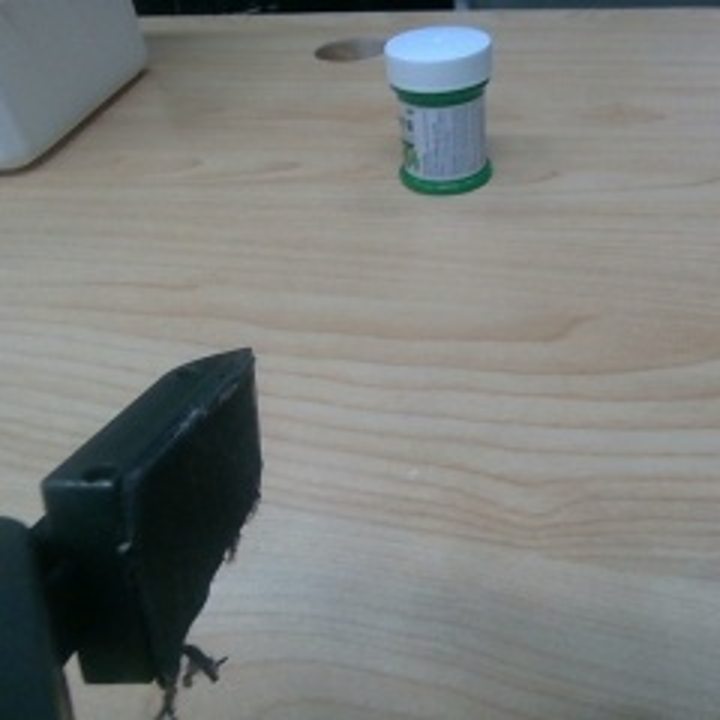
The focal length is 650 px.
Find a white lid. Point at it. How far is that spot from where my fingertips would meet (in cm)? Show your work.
Where the fingertips would meet: pixel (494, 397), depth ≈ 11.2 cm
White lid: pixel (436, 55), depth ≈ 23.2 cm
Ahead = object depth − fingertip depth = 23.2 − 11.2 = 12.0 cm
Right of the fingertips ≈ -1.1 cm
Down from the fingertips ≈ -11.5 cm
Distance = √(ahead² + right² + down²) = √(12.0² + (-1.1)² + (-11.5)²) = 16.7 cm
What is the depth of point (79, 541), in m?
0.06
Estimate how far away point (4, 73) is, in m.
0.29
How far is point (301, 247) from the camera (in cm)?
24.3
